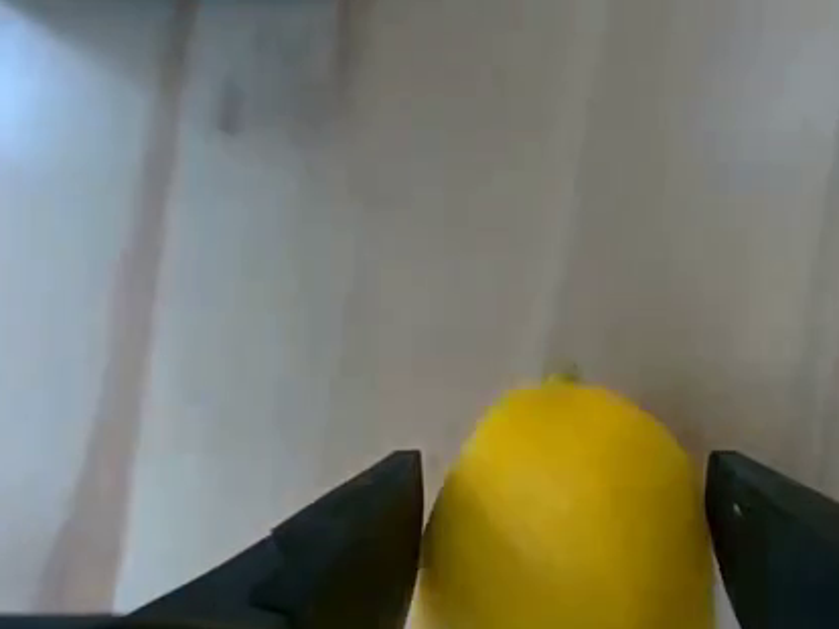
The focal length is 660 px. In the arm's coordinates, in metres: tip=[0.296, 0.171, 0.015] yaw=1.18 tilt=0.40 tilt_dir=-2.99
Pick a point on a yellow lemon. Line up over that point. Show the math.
Yellow lemon: at (564, 627)
Going straight down, the gripper lands at: (573, 485)
Offset right in the picture: about 0.001 m
Offset up in the picture: about -0.017 m
Picture right, in the arm's axes = (cos(yaw), sin(yaw)) = (cos(1.18), sin(1.18)) = (0.381, 0.925)
Picture up, in the arm's axes = (-sin(yaw), cos(yaw)) = (-0.925, 0.381)
Move = offset right * picture right + offset up * picture up = 0.001 * (0.381, 0.925) + (-0.017) * (-0.925, 0.381) = (0.016, -0.006) m
Target = tip + move = (0.296, 0.171) + (0.016, -0.006) = (0.312, 0.165) m
Length of the move = sqrt(0.016^2 + (-0.006)^2) = 0.017 m
Lined up already (within 0.02 m)? 0.017 < 0.02, so yes
